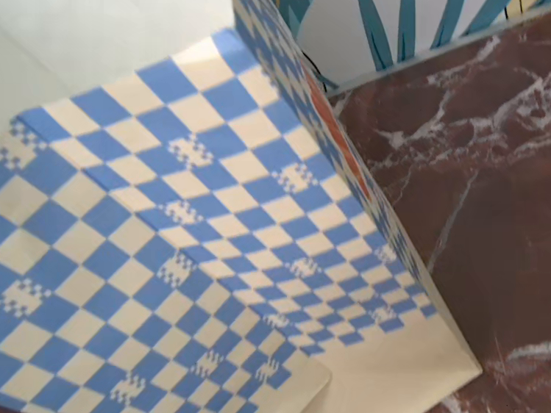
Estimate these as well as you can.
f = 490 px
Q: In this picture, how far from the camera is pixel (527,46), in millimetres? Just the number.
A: 455
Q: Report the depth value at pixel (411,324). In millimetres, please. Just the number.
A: 257
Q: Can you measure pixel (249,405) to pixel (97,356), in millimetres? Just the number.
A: 92
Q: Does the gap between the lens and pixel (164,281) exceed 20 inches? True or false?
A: False
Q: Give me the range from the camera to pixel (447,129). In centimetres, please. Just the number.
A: 45.2
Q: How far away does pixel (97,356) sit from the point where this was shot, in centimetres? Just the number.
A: 21.8
